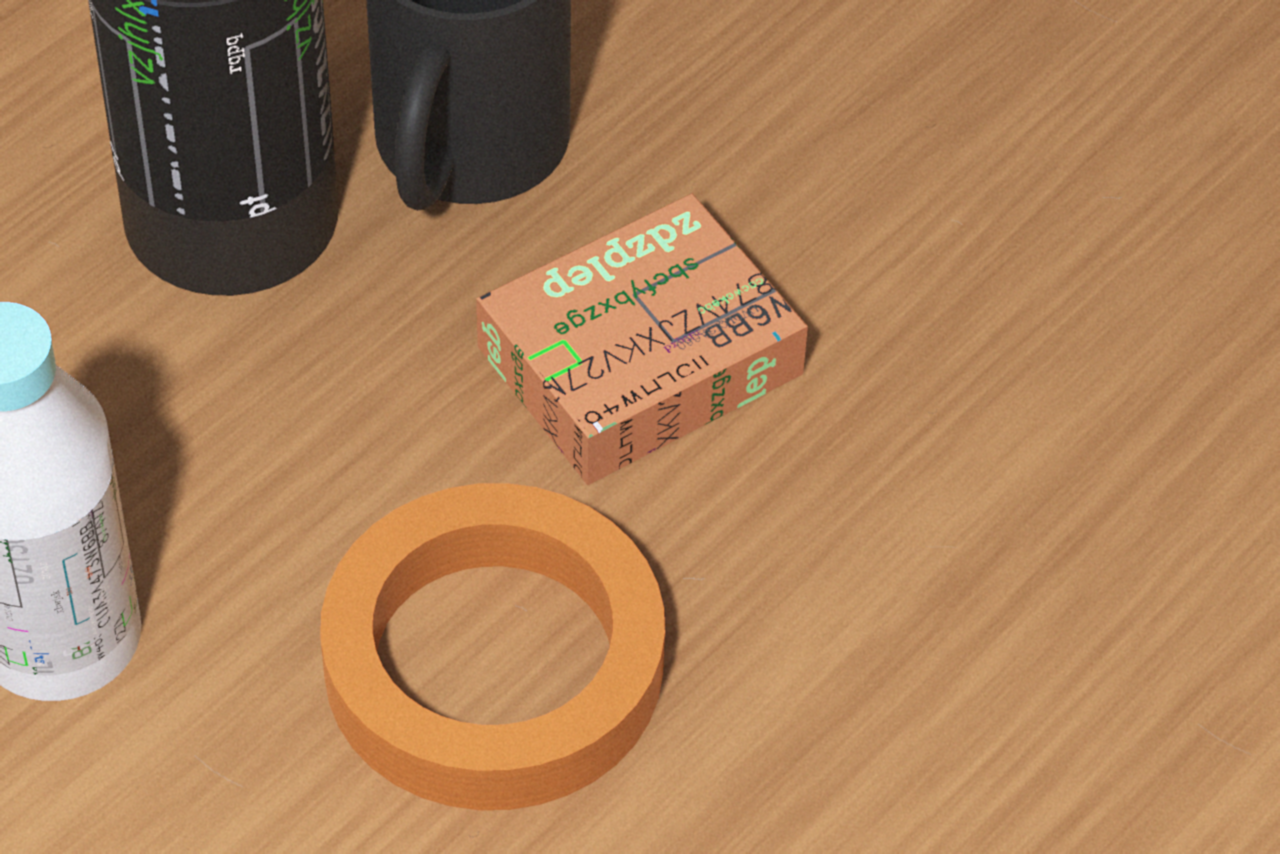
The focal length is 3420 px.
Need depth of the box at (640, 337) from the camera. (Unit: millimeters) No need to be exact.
1145

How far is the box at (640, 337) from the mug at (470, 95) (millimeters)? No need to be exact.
105

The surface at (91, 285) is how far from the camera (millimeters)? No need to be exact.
1189

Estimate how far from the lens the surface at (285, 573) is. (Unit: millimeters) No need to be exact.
1118

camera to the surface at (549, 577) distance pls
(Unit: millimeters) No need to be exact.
1119

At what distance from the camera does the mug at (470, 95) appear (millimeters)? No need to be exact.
1169

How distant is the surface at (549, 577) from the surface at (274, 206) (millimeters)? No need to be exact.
160

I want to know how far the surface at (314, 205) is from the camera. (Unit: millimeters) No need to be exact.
1177

